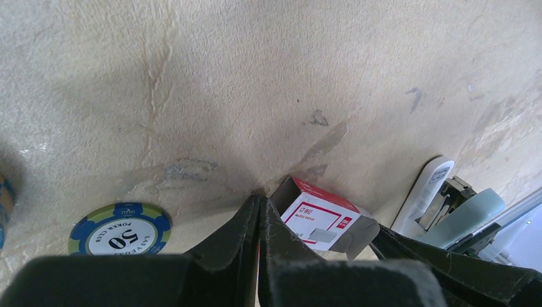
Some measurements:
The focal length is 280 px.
Which has the larger distance to the camera, the spot at pixel (162, 122) or the spot at pixel (289, 217)?
a. the spot at pixel (162, 122)
b. the spot at pixel (289, 217)
b

does the camera sit more than 10 inches from the spot at pixel (300, 156)
a. Yes
b. No
b

How far does the spot at pixel (176, 242) lie from the point of view of this shot?
a. 5.5 inches
b. 2.9 inches
a

Of the spot at pixel (516, 35) and the spot at pixel (41, 110), which has the smaller depth?
a. the spot at pixel (516, 35)
b. the spot at pixel (41, 110)
b

please estimate depth for the spot at pixel (23, 178)
a. 3.5 inches
b. 2.0 inches
a

